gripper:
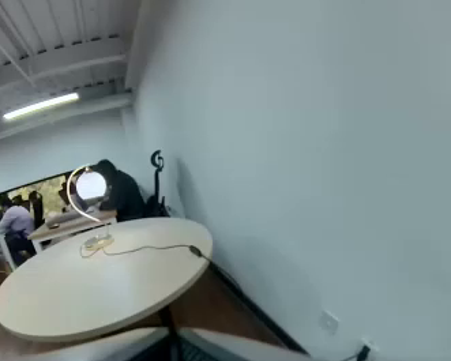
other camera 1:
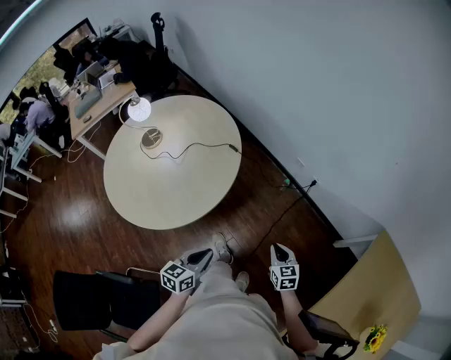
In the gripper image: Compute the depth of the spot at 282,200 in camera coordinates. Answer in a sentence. The z-distance from the camera to the spot at 282,200 is 0.91 meters.
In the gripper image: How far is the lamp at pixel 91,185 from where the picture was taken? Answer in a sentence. The estimated depth of the lamp at pixel 91,185 from the camera is 0.80 meters.
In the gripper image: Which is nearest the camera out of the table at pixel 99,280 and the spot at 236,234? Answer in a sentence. Looking at the table at pixel 99,280 and the spot at 236,234, the camera sits closer to the table at pixel 99,280.
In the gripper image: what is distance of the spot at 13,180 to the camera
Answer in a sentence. Relative to the camera, the spot at 13,180 sits at a depth of 2.94 meters.
